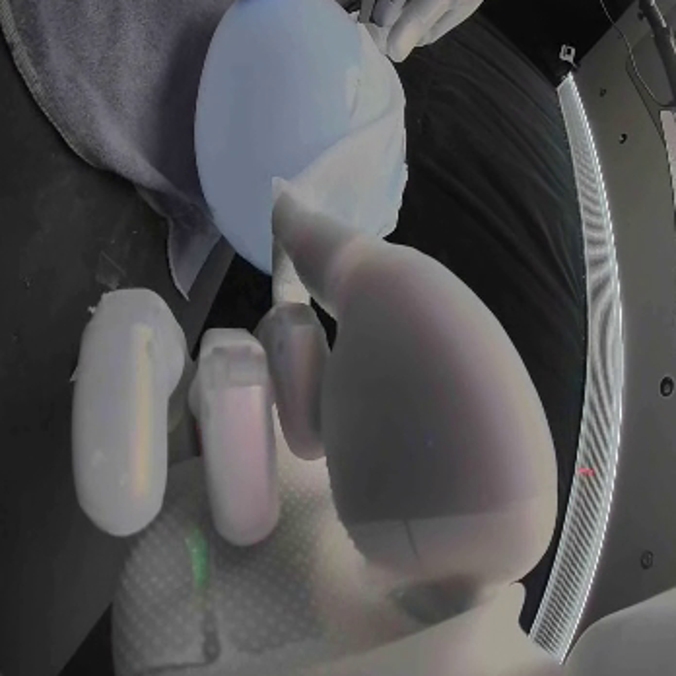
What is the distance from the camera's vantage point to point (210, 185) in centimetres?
14.8

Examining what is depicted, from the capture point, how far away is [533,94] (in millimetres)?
1273

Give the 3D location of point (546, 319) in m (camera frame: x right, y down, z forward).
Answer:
(1.030, -0.048, 1.045)

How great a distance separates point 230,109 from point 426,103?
1.248 metres

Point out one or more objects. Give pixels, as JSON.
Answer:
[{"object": "mask", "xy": [360, 160]}, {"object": "balloon", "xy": [269, 80]}]

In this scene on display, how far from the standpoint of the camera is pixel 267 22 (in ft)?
0.308

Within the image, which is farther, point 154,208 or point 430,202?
point 430,202

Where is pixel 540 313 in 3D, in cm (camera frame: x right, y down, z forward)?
(98.3, -7.1, 103.8)

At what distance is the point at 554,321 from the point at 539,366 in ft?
0.783

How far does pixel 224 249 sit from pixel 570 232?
1842 mm

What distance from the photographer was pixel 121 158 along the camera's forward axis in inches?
4.01

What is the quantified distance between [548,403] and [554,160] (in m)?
1.298

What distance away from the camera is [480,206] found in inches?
39.05

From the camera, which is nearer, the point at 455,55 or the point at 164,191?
the point at 164,191

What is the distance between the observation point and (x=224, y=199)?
0.151 m

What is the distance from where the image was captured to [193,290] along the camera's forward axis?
289mm

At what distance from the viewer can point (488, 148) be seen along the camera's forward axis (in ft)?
3.439

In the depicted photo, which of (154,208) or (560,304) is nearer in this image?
(154,208)
